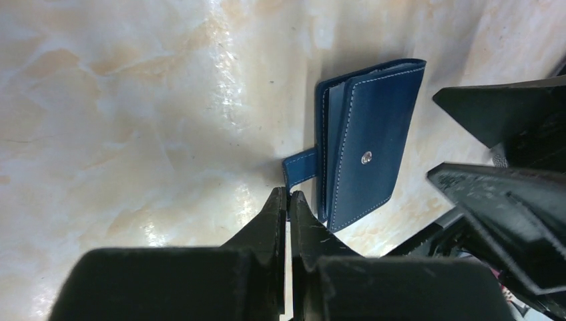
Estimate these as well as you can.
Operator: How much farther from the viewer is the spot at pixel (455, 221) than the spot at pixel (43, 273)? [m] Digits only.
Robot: 0.288
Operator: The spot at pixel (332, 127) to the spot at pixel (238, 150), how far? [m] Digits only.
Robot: 0.053
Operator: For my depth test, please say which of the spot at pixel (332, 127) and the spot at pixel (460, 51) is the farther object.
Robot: spot at pixel (460, 51)
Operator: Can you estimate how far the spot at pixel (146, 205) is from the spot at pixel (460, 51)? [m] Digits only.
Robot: 0.242
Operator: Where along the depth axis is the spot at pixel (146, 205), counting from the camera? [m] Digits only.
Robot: 0.133
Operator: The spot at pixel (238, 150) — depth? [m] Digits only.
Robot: 0.148
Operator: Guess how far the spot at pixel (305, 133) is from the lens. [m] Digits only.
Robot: 0.169
